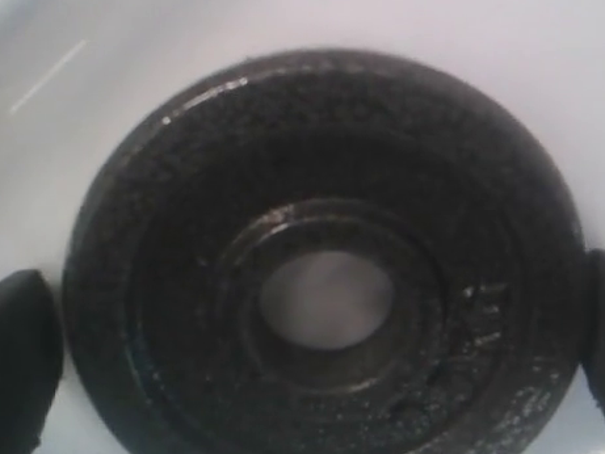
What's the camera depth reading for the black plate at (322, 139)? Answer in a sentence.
The black plate at (322, 139) appears at a camera distance of 10.1 cm.
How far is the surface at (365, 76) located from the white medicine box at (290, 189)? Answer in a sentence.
The camera can't see the white medicine box from here.
